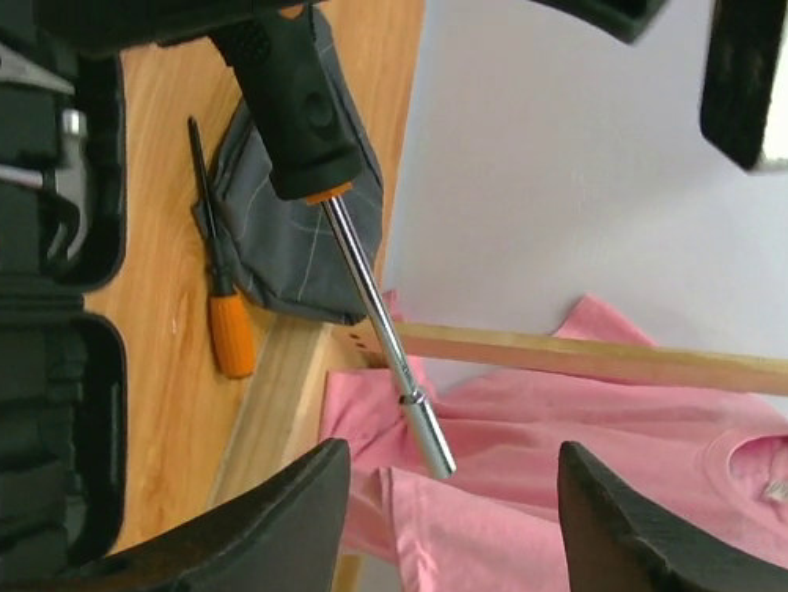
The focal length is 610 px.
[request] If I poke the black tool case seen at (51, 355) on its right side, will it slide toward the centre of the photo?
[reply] No
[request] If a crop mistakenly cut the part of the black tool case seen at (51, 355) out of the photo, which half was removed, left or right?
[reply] Left
